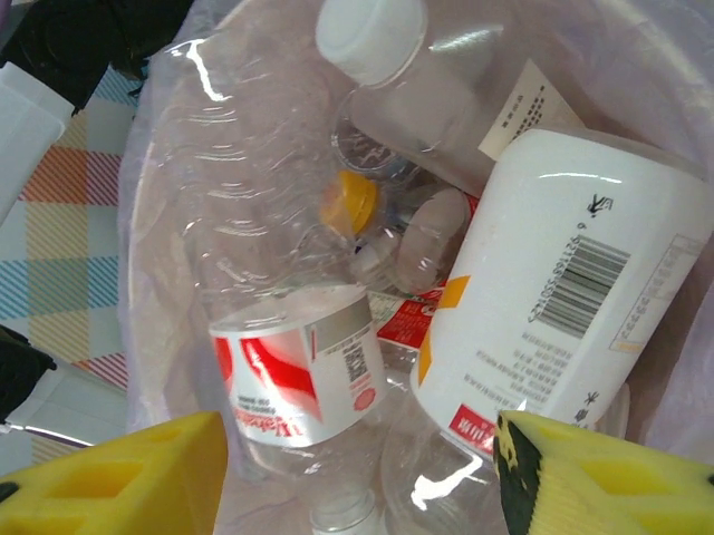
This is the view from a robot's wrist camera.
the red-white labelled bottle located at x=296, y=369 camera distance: 0.17 metres
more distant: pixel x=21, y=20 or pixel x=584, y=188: pixel x=21, y=20
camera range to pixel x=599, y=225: 0.11 metres
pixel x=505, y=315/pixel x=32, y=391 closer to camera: pixel x=505, y=315
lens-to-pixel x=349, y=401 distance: 0.18 metres
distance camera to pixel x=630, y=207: 0.11 metres
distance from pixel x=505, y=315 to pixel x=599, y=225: 0.03 metres
